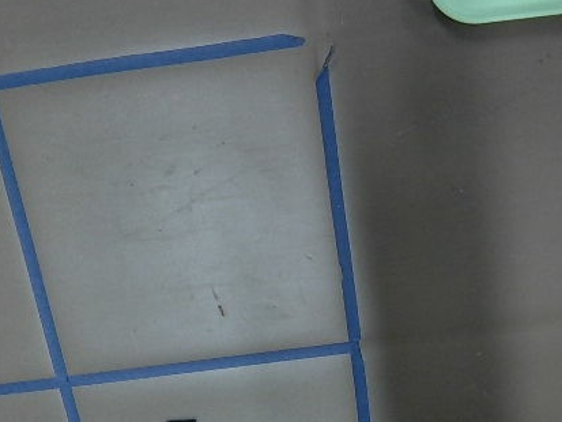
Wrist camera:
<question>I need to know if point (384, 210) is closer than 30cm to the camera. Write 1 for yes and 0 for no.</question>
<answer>0</answer>
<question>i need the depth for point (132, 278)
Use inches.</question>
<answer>20.2in</answer>
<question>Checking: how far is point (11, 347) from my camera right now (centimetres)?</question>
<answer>53.7cm</answer>
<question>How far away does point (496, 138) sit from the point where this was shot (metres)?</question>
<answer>0.462m</answer>
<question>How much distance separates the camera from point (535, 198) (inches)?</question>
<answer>18.5in</answer>
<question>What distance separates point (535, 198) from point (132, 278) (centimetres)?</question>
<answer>31.9cm</answer>
